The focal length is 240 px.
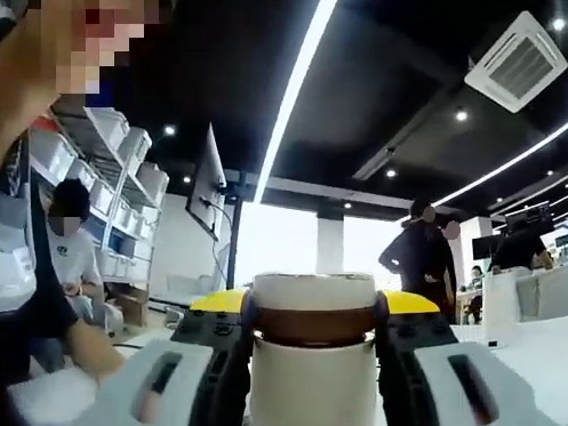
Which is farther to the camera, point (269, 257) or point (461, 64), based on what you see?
point (269, 257)

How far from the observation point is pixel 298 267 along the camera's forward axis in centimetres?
478.8

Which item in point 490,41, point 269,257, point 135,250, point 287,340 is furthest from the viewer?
point 269,257

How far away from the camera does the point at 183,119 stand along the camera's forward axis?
119.57 inches

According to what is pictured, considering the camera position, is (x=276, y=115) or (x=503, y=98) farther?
(x=276, y=115)

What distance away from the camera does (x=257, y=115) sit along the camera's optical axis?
112.92 inches

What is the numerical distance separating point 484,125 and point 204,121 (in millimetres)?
3880

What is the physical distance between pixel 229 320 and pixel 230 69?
2689 millimetres

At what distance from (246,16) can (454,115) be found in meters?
2.656

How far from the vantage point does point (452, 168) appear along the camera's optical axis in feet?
10.911

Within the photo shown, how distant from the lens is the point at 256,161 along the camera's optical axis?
385.8cm

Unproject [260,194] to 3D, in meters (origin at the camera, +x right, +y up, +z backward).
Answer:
(-0.437, 0.329, -4.376)

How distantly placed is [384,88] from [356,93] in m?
0.330

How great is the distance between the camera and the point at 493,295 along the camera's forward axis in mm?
439

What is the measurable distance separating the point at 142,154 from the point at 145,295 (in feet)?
5.624

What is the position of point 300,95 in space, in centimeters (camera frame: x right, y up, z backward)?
(16.2, 133.1, -250.4)

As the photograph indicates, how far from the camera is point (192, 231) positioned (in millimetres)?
4564

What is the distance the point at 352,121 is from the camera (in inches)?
109.62

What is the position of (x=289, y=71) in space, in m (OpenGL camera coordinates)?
(0.030, 1.442, -2.168)

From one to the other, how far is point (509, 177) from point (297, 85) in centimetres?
449.6

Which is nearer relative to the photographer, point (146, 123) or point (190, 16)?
point (190, 16)

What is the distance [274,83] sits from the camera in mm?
2356

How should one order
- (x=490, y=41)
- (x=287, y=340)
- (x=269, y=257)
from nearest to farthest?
(x=287, y=340) < (x=490, y=41) < (x=269, y=257)
